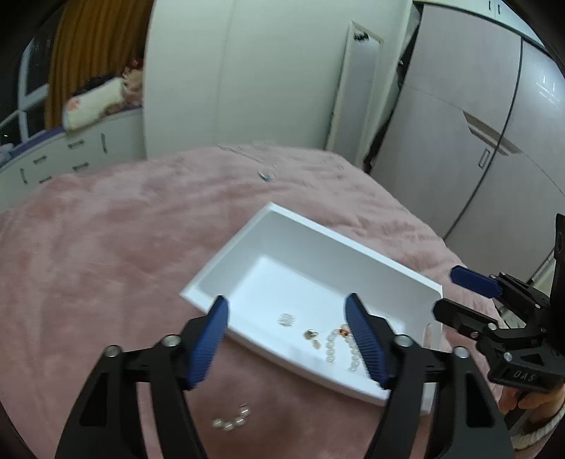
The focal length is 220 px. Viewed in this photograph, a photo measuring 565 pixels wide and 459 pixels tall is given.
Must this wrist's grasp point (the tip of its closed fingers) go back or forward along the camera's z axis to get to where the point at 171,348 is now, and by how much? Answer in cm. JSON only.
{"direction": "back", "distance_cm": 6.3}

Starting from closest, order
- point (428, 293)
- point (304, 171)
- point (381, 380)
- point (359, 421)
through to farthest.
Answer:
point (381, 380)
point (359, 421)
point (428, 293)
point (304, 171)

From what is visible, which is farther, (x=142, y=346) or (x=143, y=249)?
(x=143, y=249)

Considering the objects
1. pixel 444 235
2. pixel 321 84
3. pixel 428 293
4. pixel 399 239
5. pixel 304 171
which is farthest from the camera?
pixel 444 235

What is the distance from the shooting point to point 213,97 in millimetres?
887

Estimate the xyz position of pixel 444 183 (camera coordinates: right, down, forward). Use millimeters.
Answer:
(1162, -434, 1223)

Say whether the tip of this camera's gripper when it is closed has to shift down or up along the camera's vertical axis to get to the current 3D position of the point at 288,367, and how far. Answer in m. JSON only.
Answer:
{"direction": "down", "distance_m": 0.113}

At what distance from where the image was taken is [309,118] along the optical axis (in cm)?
129.2

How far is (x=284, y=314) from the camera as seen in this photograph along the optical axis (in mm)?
303

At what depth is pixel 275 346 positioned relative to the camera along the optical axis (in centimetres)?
17.6

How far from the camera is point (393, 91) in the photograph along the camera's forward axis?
132.9 centimetres

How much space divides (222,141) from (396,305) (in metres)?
1.188

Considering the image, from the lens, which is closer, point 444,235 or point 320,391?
point 320,391

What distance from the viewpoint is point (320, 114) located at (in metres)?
1.304

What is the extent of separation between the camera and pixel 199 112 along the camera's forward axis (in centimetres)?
90.4

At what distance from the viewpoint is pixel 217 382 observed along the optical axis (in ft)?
0.690

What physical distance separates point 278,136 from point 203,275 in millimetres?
1298

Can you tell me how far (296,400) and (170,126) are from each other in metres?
1.182

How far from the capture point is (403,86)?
121.5 centimetres

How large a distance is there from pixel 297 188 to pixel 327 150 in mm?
1148

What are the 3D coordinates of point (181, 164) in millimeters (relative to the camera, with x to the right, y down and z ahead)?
(-287, -221, 527)

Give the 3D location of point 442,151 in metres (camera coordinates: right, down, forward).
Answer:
(1.135, -0.664, 1.154)

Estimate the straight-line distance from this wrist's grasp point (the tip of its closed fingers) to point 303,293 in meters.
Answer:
0.210

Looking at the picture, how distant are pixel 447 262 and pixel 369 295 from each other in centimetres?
26.5

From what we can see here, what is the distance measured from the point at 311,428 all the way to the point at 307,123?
1536 mm

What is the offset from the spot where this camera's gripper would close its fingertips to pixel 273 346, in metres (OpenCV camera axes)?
(-0.009, 0.056, 0.045)

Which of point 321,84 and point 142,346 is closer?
point 142,346
